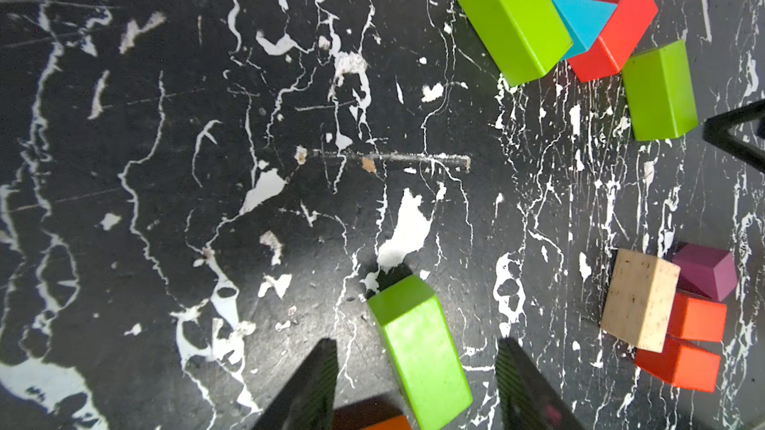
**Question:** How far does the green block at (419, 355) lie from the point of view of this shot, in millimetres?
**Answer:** Roughly 143 millimetres from the viewpoint.

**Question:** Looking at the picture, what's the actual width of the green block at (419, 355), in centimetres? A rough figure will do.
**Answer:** I'd put it at 3 centimetres.

